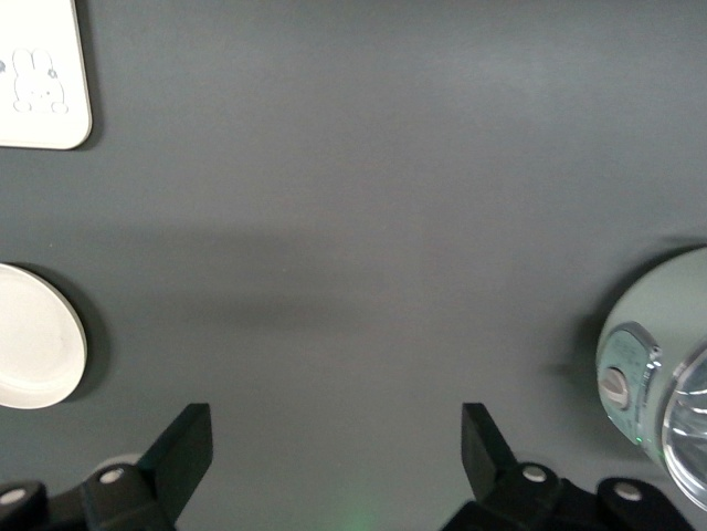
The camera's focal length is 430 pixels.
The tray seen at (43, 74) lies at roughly 0.44 m from the camera.
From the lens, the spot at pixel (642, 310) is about 0.42 m away.
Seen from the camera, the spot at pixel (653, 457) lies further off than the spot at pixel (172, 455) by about 0.28 m.
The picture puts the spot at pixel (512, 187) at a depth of 0.45 m.
